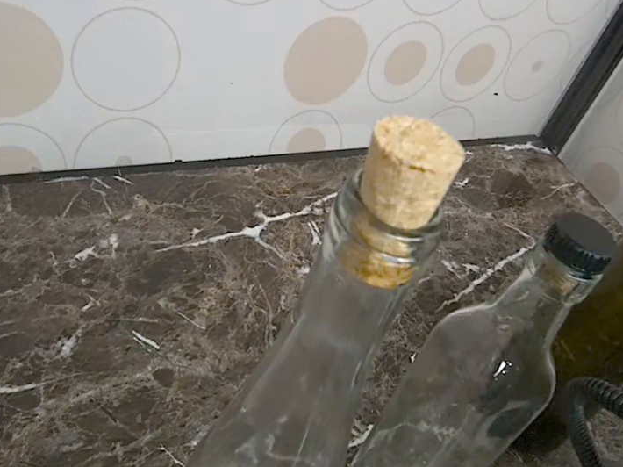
Which is nearest the camera out of the cork at pixel [417, 158] and the green wine bottle at pixel [621, 326]? Return JSON. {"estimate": "cork"}
Can the hand, opened 4.2 centimeters, get around the cork at pixel [417, 158]? Return JSON. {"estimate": true}
